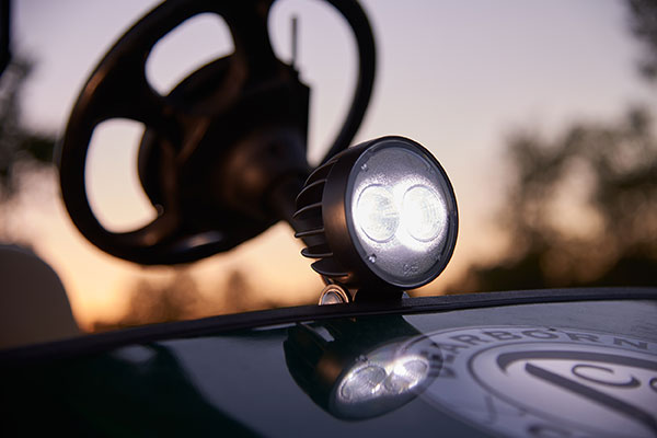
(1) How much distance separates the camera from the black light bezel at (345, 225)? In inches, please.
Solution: Approximately 19 inches.
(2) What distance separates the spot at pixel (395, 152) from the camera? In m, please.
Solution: It's roughly 0.51 meters from the lens.
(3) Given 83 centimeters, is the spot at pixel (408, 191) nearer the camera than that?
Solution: yes
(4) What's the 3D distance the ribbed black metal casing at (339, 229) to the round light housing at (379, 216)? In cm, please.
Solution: My estimate is 3 centimeters.
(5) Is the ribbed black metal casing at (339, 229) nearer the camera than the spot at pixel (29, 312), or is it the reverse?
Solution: The ribbed black metal casing at (339, 229) is nearer the lens.
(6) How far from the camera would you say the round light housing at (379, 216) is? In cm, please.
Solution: It's 50 centimeters away.
